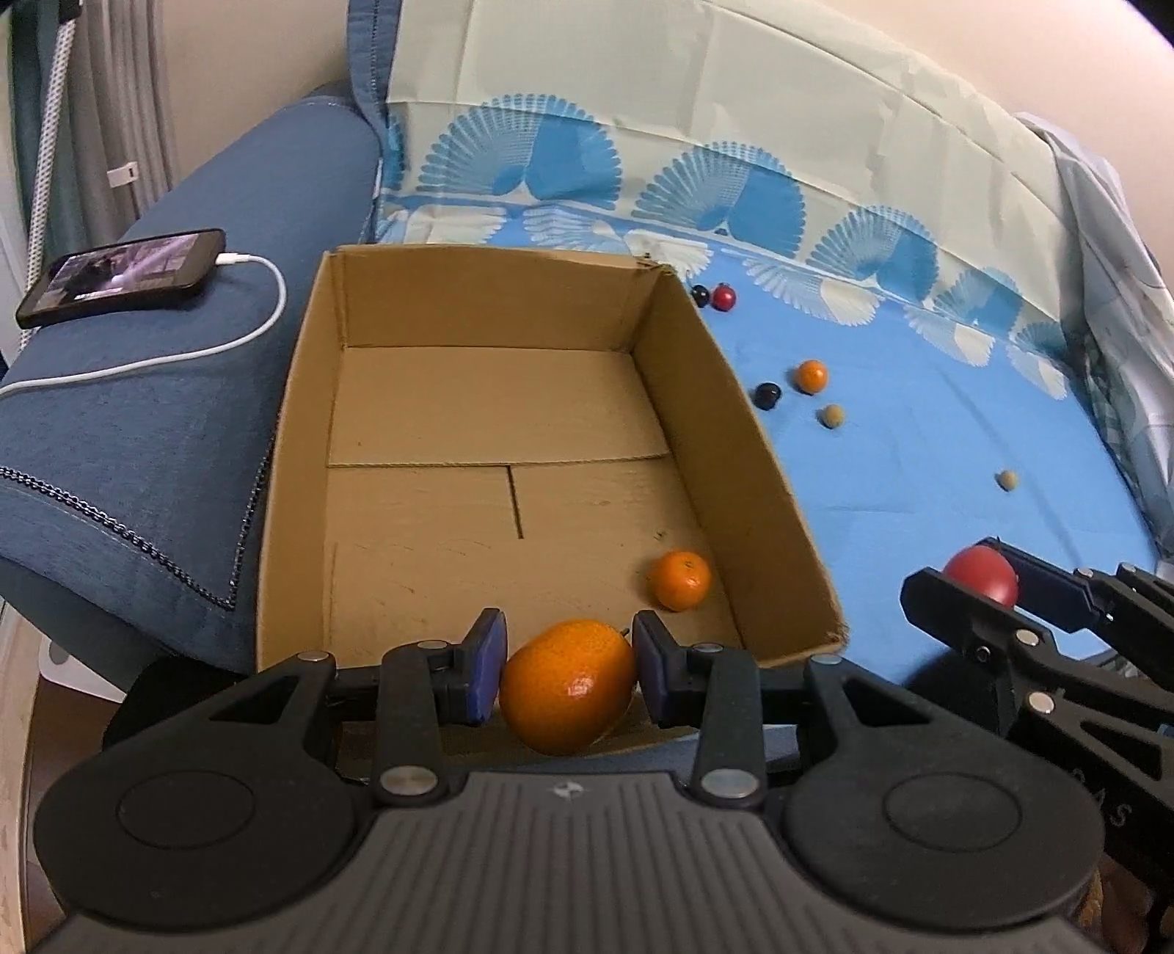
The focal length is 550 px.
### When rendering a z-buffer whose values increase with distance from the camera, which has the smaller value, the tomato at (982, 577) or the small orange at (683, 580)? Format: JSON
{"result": "the tomato"}

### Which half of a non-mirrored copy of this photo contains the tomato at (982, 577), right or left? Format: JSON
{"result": "right"}

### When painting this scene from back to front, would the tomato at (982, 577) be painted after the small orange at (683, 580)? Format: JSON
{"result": "yes"}

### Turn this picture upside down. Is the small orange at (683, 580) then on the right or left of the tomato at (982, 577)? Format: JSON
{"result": "right"}

